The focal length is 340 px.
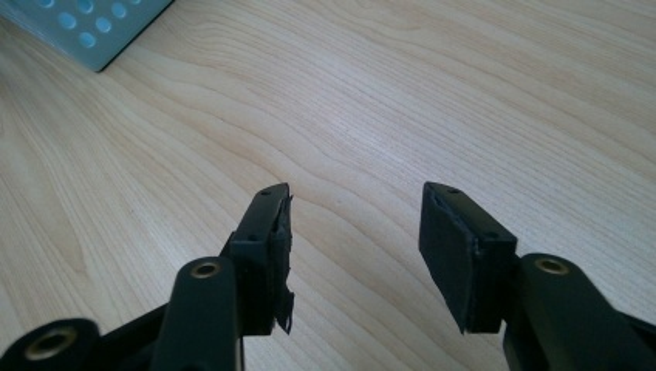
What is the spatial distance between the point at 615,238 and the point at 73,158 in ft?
0.974

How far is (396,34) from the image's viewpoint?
0.207 m

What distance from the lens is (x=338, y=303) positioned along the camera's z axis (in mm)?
149

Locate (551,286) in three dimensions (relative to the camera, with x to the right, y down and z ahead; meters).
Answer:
(0.041, 0.019, 0.061)

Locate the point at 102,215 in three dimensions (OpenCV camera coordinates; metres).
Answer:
(-0.130, 0.018, 0.193)

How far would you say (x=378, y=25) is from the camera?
0.213m

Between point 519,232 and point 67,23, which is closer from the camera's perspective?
point 519,232

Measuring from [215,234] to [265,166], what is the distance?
0.045 metres

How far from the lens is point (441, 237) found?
0.282 ft

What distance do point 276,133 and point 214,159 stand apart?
3.9 centimetres

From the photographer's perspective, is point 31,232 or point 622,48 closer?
point 622,48

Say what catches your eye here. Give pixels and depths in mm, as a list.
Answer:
- basket [84,31]: 222 mm

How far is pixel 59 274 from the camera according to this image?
0.182m

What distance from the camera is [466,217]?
0.077 m

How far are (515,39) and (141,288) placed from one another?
243 mm

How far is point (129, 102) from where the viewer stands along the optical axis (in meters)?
0.227

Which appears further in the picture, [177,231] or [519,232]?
[177,231]

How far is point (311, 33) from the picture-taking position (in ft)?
0.725
